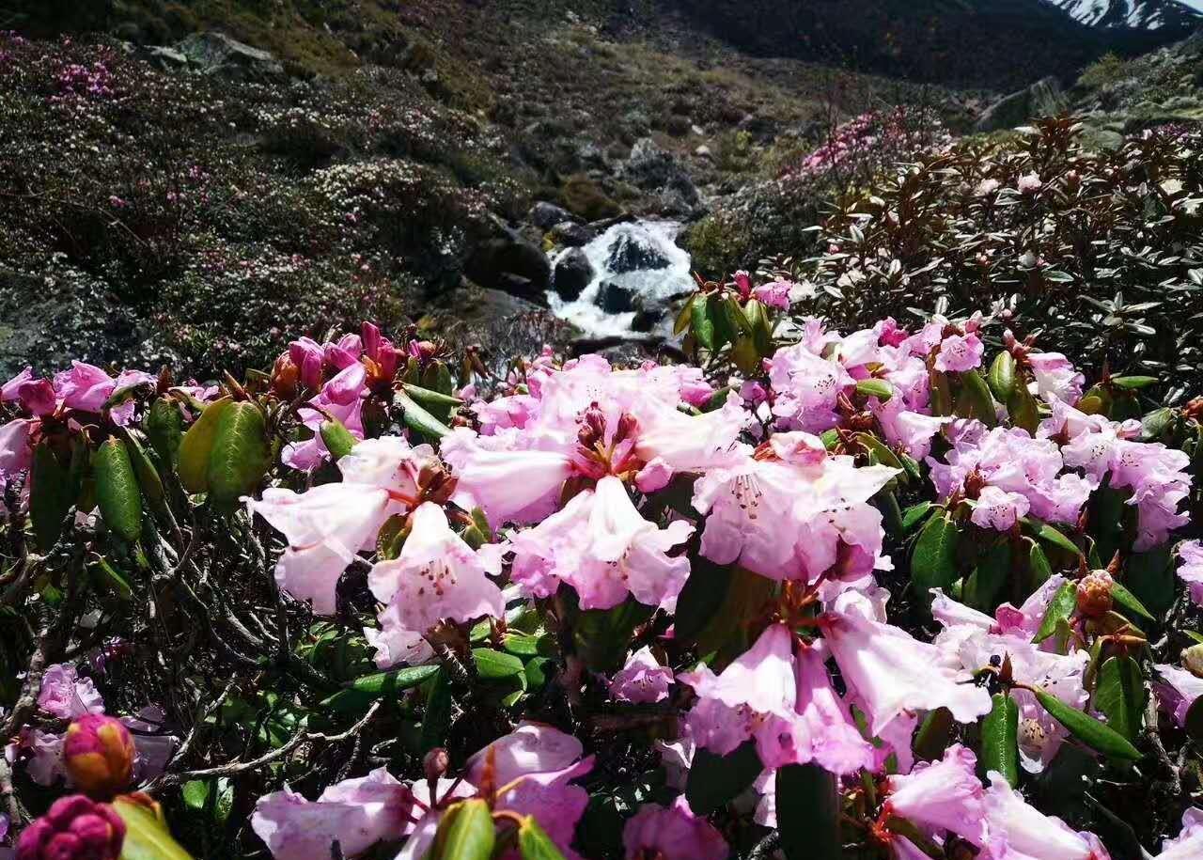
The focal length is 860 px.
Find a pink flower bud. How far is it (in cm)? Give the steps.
Location: (99, 755)
Edges: (88, 714), (108, 798)
Apparent size = sqrt((108 - 88)^2 + (798 - 714)^2) = 86 px
Actual size ≈ 2.0 cm
Distance from the camera = focal length * actual size / apparent size = 860 * 2.0 / 86 = 20.0 cm
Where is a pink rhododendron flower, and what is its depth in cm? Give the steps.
Location: (791, 510)
Edges: (698, 510), (873, 508)
Apparent size = sqrt((873 - 698)^2 + (510 - 508)^2) = 175 px
Actual size ≈ 5.1 cm
Distance from the camera = focal length * actual size / apparent size = 860 * 5.1 / 175 = 25.1 cm
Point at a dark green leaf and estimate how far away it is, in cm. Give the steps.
Location: (1089, 729)
Edges: (1036, 695), (1135, 759)
Apparent size = sqrt((1135 - 1036)^2 + (759 - 695)^2) = 118 px
Actual size ≈ 4.3 cm
Distance from the camera = focal length * actual size / apparent size = 860 * 4.3 / 118 = 31.3 cm
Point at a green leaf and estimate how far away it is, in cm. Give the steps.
Location: (377, 688)
Edges: (322, 708), (438, 667)
Apparent size = sqrt((438 - 322)^2 + (708 - 667)^2) = 123 px
Actual size ≈ 4.8 cm
Distance from the camera = focal length * actual size / apparent size = 860 * 4.8 / 123 = 33.6 cm
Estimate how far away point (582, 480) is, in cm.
27.4
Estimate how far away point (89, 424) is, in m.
0.372
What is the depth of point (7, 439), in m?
0.368
